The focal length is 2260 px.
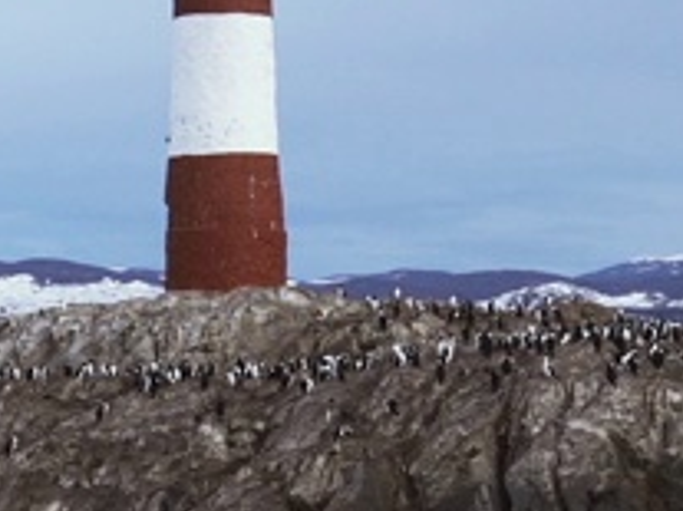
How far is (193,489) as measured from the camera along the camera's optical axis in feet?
133

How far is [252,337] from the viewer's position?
5315 centimetres

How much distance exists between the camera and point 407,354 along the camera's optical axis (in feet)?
146

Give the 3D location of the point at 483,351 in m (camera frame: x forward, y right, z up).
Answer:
(43.30, 2.71, -1.83)

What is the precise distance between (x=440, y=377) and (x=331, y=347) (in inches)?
353

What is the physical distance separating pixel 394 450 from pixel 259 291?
1595 centimetres

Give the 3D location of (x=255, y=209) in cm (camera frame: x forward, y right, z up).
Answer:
(5630, -214, 115)

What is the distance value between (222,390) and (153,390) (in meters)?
1.65

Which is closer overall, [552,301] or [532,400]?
[532,400]

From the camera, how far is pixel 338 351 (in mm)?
50677

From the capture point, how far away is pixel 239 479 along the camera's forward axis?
39867 mm

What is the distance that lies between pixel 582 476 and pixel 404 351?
8354 millimetres

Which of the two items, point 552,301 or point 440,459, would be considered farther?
point 552,301

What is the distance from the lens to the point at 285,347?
52051 mm

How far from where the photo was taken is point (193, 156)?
55.9 metres

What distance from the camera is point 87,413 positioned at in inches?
1795

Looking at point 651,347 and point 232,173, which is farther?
point 232,173

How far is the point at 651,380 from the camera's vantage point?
39472 mm

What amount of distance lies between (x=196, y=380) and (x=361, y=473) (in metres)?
8.57

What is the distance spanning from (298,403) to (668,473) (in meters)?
8.47

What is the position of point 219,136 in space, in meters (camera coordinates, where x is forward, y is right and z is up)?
(55.59, -3.02, 2.93)
